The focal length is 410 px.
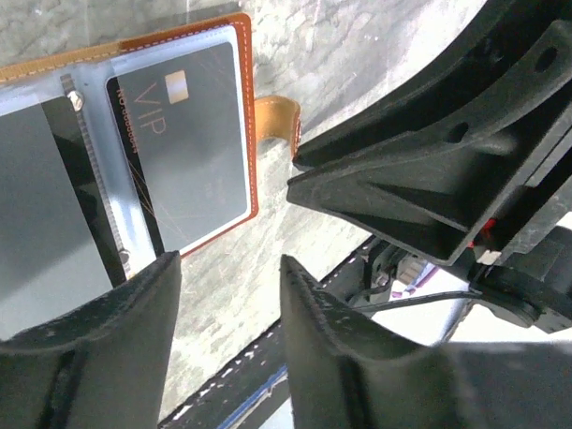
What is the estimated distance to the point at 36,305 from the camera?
135mm

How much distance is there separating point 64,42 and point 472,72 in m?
0.16

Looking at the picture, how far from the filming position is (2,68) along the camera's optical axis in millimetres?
112

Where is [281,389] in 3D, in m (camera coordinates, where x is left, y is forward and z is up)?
(0.005, 0.367, -0.159)

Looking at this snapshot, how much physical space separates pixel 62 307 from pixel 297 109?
13.2 centimetres

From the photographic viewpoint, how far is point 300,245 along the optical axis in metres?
0.29

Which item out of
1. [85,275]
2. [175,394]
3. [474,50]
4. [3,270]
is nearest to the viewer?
[3,270]

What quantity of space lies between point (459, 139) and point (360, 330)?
0.10 meters

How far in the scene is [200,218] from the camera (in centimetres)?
18.3

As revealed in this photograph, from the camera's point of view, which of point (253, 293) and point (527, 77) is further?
point (253, 293)

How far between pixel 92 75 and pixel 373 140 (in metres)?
0.13

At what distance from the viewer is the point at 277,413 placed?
390mm

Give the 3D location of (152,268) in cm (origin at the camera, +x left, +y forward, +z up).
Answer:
(4.1, 11.9, -1.6)

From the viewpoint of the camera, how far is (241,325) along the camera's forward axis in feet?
0.91

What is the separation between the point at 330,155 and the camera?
0.680 ft

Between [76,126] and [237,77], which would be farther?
[237,77]

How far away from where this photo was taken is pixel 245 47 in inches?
6.49

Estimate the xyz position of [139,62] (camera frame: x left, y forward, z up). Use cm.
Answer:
(4.9, 13.2, 5.1)

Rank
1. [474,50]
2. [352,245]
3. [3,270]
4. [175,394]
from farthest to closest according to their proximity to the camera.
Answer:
[352,245] → [175,394] → [474,50] → [3,270]

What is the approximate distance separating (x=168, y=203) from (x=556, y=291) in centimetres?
32.2

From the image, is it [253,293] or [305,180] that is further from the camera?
[253,293]

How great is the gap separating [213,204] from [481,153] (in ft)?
0.37

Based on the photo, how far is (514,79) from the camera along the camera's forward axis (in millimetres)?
141
